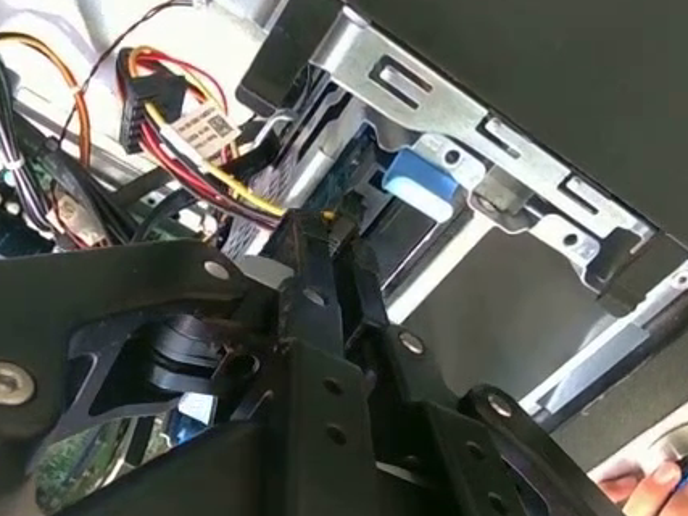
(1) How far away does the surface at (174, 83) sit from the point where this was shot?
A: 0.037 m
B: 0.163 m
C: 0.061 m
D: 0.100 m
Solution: B
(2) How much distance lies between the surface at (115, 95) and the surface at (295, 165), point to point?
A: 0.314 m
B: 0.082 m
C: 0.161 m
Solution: C
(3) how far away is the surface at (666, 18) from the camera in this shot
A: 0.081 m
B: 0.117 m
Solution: B
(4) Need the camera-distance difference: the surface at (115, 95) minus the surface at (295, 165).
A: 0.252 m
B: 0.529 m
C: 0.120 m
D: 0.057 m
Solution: C
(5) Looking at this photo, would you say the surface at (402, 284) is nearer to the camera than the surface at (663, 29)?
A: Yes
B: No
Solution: B
